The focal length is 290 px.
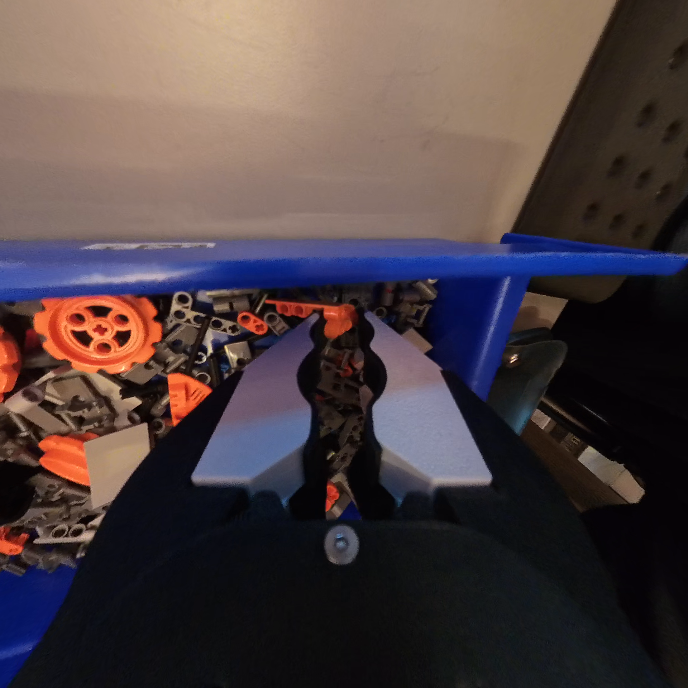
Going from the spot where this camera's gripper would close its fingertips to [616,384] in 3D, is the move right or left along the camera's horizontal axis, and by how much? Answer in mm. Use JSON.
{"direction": "right", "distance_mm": 205}

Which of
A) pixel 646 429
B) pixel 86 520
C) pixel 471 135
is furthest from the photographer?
pixel 646 429

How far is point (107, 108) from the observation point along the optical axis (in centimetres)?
10.2

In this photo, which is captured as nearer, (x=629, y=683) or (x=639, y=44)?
(x=629, y=683)

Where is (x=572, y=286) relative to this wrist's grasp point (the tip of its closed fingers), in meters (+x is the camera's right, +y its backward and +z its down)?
(0.146, -0.033, -0.021)

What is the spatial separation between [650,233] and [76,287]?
10.71 inches

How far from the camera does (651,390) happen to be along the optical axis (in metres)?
0.196

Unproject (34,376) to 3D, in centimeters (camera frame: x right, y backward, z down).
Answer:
(-13.3, -12.4, 1.4)

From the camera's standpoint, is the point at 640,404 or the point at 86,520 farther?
the point at 640,404

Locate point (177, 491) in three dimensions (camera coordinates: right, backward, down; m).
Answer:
(-0.035, -0.061, 0.031)

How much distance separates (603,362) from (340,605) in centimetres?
27.4

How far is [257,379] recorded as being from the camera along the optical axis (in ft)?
0.298

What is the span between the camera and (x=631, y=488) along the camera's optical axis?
0.731 m

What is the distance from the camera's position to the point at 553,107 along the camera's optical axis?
0.478 ft

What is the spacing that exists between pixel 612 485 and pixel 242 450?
118.4cm

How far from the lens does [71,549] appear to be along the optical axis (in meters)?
0.171

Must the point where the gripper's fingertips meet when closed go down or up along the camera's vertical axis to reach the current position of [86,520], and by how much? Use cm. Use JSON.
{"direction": "down", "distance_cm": 12.0}

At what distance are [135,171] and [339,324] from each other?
0.332 feet

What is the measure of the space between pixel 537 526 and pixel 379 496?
0.494ft

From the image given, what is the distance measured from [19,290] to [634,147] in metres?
0.238

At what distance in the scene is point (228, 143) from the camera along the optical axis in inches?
4.59

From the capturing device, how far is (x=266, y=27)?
104mm

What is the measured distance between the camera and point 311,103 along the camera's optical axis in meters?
0.118

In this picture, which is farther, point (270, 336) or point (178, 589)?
point (270, 336)

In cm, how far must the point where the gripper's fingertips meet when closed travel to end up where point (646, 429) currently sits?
23.7

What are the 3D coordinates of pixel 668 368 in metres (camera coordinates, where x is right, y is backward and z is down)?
(0.212, -0.189, 0.016)

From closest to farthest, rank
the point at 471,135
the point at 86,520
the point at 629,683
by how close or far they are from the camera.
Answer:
1. the point at 629,683
2. the point at 471,135
3. the point at 86,520
